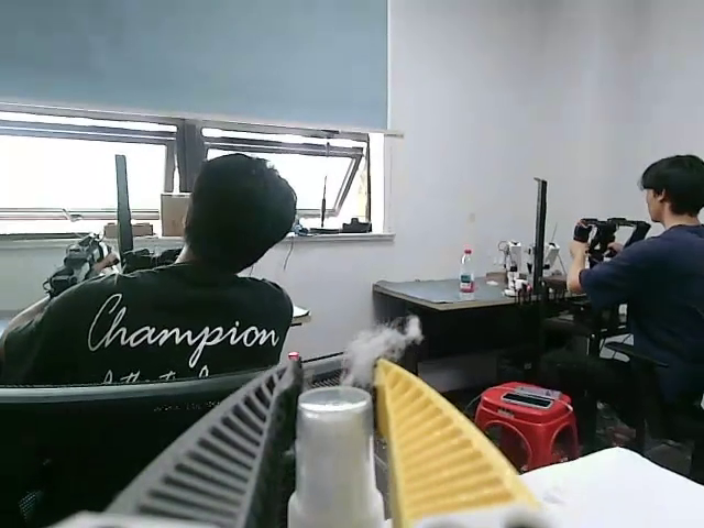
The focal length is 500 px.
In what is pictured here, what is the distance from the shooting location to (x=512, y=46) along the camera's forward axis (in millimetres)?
2356

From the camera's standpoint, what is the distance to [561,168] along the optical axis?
252.6 centimetres

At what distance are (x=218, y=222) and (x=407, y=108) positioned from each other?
1.59m

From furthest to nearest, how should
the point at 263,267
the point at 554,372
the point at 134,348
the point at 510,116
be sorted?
1. the point at 510,116
2. the point at 263,267
3. the point at 554,372
4. the point at 134,348

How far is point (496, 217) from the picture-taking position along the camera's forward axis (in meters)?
2.39

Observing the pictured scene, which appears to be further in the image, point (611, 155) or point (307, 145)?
point (611, 155)

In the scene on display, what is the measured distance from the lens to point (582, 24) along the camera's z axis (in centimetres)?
250.6

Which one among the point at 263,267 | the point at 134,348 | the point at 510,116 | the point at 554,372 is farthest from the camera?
the point at 510,116

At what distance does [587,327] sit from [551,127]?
122.2 cm

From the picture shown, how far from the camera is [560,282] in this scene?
1.72 m

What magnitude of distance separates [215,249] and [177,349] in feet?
0.55

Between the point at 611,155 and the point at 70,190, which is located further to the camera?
the point at 611,155

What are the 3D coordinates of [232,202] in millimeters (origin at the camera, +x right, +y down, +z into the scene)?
(-187, -97, 774)

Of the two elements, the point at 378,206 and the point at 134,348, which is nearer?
the point at 134,348

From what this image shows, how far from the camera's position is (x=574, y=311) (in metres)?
1.79

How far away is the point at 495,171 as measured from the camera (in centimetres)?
237.5

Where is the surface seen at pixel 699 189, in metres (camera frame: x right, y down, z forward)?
(0.961, -0.210, 1.379)

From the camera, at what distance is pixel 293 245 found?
2.02m

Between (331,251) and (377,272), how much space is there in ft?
0.77

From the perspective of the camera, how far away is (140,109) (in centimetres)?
173.5

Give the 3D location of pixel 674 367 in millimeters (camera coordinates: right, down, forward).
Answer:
(898, 285, 1387)

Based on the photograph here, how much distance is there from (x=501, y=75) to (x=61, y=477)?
7.758 feet

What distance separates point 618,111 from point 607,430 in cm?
156.6
